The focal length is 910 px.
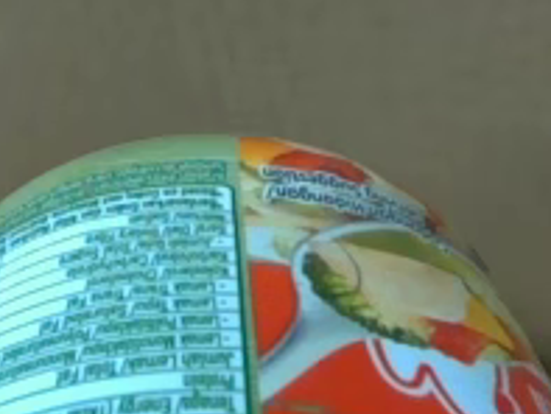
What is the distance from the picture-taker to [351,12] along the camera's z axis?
161 millimetres

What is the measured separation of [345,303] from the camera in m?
0.074

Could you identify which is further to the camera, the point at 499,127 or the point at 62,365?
the point at 499,127

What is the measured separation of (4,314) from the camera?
0.074 meters

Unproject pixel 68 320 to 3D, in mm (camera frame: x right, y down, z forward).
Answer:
(-16, 9, 71)

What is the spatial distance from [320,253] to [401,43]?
94 mm

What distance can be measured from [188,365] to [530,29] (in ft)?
0.346

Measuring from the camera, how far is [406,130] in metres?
0.183

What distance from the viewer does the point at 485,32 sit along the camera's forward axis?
0.507 feet

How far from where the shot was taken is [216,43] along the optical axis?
0.181 metres

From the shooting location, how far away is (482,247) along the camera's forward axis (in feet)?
0.684

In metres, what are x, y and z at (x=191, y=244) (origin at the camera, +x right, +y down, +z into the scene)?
(-0.007, 0.003, 0.077)

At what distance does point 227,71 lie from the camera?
187 millimetres

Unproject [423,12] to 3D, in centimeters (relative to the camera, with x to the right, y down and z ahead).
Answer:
(2.5, -3.4, 15.6)

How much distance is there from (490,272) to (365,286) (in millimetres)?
145

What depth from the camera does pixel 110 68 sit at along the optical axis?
7.89 inches

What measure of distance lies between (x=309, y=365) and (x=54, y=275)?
2.3cm

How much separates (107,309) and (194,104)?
13.4 cm
